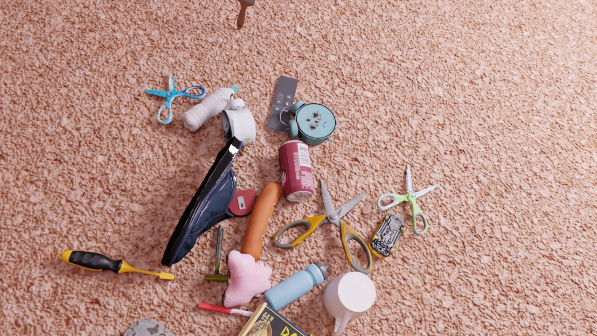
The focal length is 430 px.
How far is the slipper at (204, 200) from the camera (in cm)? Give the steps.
Opposite edges: (241, 141), (168, 266)
Physical span across the view ≈ 26.8 cm
Apparent span = √((241 - 168)² + (266 - 141)²) = 145 px
Depth = focal length × physical span / apparent span = 430 × 26.8 / 145 = 79.5 cm
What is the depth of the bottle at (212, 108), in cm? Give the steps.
Opposite edges: (184, 126), (236, 87)
Physical span across the view ≈ 13.7 cm
Apparent span = √((236 - 184)² + (126 - 87)²) = 65 px
Depth = focal length × physical span / apparent span = 430 × 13.7 / 65 = 90.6 cm
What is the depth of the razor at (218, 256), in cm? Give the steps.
Opposite edges: (219, 225), (219, 281)
Physical span across the view ≈ 10.5 cm
Apparent span = 281 - 225 = 56 px
Depth = focal length × physical span / apparent span = 430 × 10.5 / 56 = 80.6 cm
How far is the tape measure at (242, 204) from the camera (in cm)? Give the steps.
Opposite edges: (242, 190), (242, 216)
Physical span across the view ≈ 5.3 cm
Apparent span = 216 - 190 = 26 px
Depth = focal length × physical span / apparent span = 430 × 5.3 / 26 = 87.7 cm
